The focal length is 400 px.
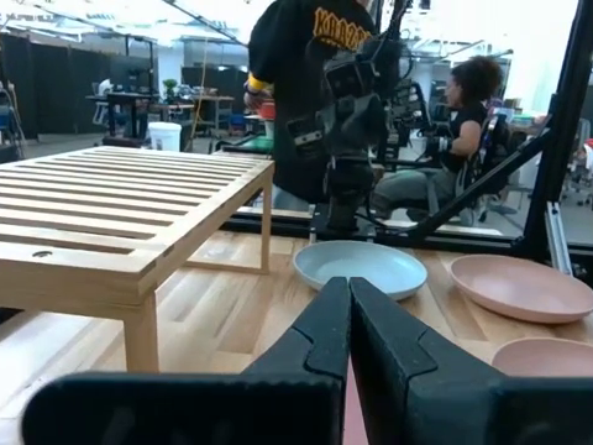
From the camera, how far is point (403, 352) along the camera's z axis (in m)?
0.064

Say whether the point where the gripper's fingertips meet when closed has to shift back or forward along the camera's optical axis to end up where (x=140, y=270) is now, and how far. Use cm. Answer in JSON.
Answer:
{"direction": "forward", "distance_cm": 9.4}

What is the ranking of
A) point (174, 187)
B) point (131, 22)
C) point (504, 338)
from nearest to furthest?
point (174, 187) → point (504, 338) → point (131, 22)

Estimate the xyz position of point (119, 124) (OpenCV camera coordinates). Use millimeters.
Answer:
(-1990, -1104, 4586)

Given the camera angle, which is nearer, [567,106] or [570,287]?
[570,287]

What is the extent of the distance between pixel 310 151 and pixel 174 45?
15.305 feet

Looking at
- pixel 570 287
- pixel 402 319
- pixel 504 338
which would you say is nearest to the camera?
pixel 402 319

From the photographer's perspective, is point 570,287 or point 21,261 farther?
point 570,287

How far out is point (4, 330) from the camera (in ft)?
1.428

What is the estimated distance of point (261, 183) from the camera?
1.605ft

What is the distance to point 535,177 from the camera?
711 millimetres

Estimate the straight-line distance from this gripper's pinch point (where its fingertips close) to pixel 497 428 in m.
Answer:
0.073

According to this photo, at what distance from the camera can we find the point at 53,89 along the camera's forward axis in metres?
4.520

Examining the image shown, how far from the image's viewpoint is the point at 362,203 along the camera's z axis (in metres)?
0.757

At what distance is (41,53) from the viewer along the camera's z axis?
4.420 meters

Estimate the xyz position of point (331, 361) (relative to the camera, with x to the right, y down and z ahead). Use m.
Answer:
(0.005, 0.022, 0.062)

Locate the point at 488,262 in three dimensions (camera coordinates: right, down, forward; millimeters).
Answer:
(321, 67, 651)

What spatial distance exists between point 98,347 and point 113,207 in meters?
0.189

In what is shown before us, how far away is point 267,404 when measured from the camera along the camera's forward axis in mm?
35

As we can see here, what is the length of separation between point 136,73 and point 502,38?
12.929 ft

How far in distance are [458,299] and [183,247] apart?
43.7 centimetres

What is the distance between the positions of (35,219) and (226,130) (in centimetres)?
471.3

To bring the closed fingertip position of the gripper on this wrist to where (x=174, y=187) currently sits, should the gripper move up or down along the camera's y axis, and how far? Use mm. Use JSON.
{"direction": "up", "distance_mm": 52}

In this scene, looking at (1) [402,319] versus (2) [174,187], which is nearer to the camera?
(1) [402,319]

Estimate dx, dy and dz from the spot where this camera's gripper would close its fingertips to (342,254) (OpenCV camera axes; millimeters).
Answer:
(63, 33, 561)

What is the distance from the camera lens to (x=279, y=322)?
47.9 centimetres

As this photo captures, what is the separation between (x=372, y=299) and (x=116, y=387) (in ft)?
0.202
